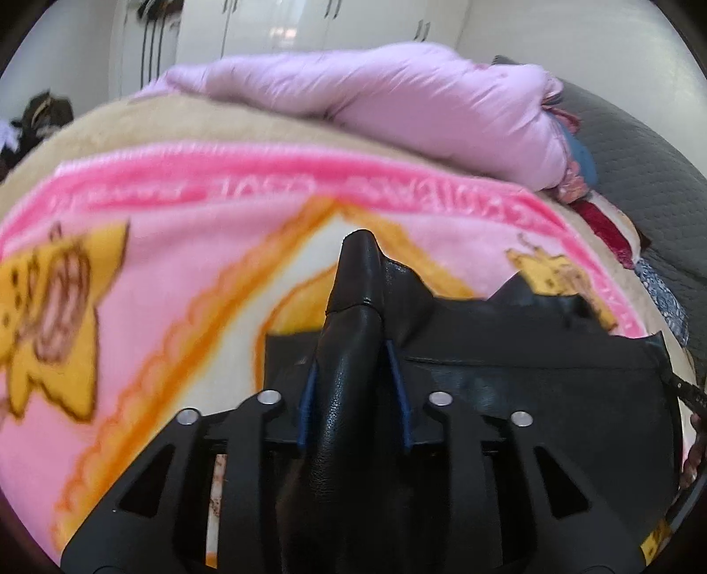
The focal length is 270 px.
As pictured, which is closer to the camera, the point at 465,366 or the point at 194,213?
the point at 465,366

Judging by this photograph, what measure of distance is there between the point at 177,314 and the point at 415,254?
206 mm

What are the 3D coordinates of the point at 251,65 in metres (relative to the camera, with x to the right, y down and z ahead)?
(-0.287, -0.608, 0.546)

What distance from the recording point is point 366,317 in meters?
0.10

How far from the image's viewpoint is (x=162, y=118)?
0.48 meters

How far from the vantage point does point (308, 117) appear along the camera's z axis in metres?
0.59

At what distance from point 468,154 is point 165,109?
86.2 cm

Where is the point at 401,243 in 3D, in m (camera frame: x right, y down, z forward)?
(0.046, -0.035, 0.254)

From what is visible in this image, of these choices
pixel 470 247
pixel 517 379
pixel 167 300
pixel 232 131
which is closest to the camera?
pixel 517 379

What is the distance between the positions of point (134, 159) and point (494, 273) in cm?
49.7

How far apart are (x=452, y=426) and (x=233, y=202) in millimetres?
240

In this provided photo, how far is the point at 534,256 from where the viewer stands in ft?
1.05

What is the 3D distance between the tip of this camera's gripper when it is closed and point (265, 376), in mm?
51

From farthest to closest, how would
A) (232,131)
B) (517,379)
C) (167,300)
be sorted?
(232,131)
(167,300)
(517,379)

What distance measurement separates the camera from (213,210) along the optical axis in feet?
0.68

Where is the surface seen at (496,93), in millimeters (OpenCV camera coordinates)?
(293, -383, 401)

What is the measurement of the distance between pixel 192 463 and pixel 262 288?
0.14 m

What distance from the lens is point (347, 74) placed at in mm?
448

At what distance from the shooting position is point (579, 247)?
1.324 feet

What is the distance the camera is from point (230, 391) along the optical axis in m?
0.13

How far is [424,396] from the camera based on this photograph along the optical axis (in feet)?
0.26

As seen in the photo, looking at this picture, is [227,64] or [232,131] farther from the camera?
[227,64]

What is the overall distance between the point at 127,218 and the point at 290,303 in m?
0.17

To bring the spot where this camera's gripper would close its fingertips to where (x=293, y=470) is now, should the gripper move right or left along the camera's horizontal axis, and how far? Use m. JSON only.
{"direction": "left", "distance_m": 0.019}

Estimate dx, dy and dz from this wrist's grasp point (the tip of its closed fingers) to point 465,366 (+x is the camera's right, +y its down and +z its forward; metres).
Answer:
(0.060, 0.011, 0.001)

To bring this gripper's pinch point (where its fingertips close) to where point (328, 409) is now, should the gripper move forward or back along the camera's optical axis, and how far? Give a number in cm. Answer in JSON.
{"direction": "back", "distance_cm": 4.9}

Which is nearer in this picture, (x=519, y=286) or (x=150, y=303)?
(x=150, y=303)
